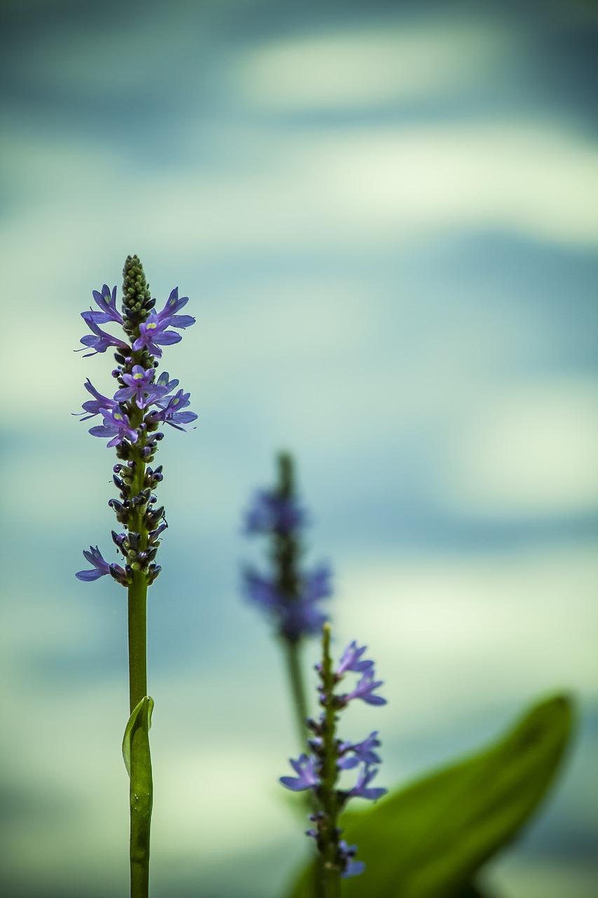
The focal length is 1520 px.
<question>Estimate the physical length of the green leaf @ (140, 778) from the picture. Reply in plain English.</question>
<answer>My estimate is 1.8 inches.</answer>
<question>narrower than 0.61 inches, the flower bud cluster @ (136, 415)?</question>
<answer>Nope.</answer>
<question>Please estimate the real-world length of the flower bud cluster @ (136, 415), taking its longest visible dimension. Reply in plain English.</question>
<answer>Looks like 3.8 inches.</answer>
